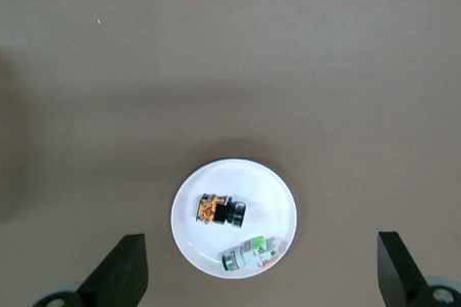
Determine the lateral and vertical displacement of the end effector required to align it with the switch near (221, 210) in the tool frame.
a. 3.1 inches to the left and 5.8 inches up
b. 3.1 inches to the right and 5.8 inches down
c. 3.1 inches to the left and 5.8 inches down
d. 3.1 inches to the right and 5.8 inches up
c
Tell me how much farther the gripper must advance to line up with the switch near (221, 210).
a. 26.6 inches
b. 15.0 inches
b
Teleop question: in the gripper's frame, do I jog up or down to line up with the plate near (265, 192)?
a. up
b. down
b
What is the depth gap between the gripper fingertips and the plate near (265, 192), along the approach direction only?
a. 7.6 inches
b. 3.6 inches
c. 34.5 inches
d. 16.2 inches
d
